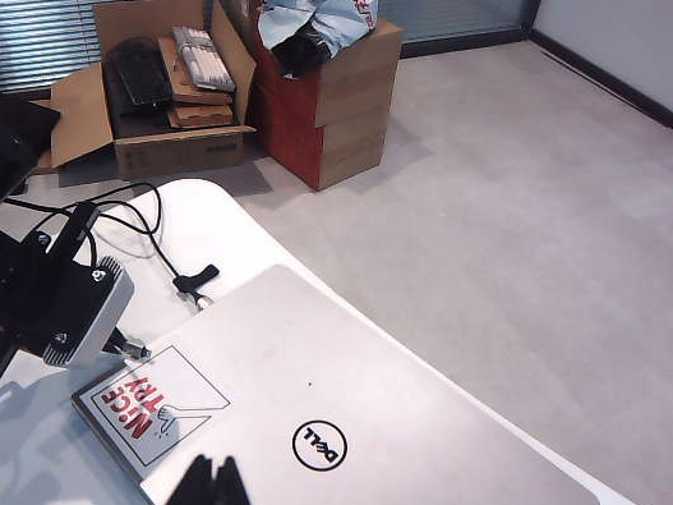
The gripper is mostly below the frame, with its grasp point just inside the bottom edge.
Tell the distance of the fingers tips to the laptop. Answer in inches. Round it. 14
